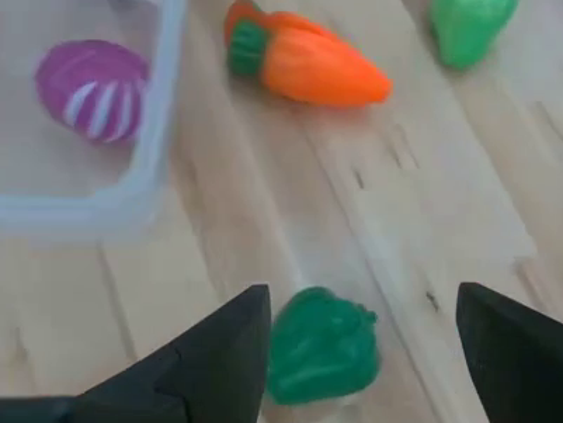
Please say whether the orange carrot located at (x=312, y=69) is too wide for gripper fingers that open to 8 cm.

no

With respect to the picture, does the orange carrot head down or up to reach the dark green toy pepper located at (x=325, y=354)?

down

